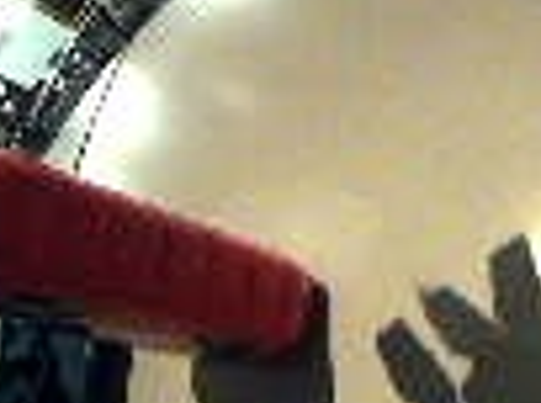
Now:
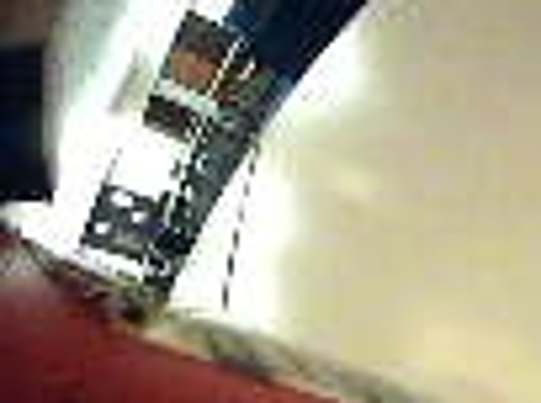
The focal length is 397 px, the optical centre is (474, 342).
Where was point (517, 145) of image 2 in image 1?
[259, 66]
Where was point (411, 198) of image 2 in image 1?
[199, 98]
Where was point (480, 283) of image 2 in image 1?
[211, 152]
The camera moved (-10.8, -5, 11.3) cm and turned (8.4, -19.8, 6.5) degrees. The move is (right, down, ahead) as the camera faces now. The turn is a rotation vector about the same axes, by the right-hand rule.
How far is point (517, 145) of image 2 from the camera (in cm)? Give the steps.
Match in image 1: (259, 66)
Lens distortion: too large to triangulate
Depth: about 19.0 cm
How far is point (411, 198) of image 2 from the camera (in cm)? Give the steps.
Match in image 1: (199, 98)
Lens distortion: too large to triangulate
Depth: about 24.1 cm
